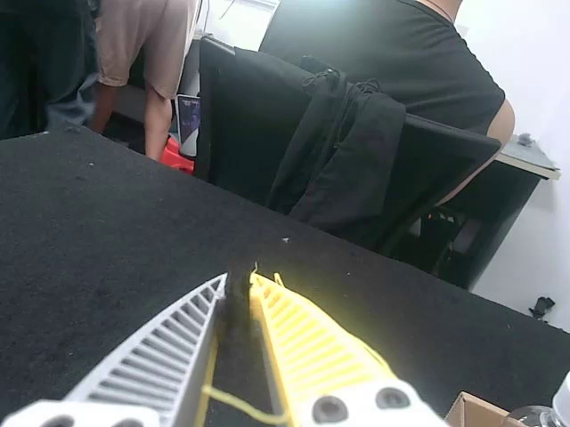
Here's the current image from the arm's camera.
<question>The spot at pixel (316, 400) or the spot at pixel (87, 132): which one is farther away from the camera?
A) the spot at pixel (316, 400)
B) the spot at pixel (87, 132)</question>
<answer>B</answer>
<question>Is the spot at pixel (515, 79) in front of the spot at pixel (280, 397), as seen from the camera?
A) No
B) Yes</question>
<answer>A</answer>
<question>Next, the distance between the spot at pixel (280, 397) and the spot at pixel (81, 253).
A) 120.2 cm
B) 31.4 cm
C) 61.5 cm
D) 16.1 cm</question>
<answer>B</answer>
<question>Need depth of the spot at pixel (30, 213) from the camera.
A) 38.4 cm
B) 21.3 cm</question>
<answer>A</answer>
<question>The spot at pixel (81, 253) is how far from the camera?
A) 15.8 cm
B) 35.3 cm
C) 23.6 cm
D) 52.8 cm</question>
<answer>B</answer>
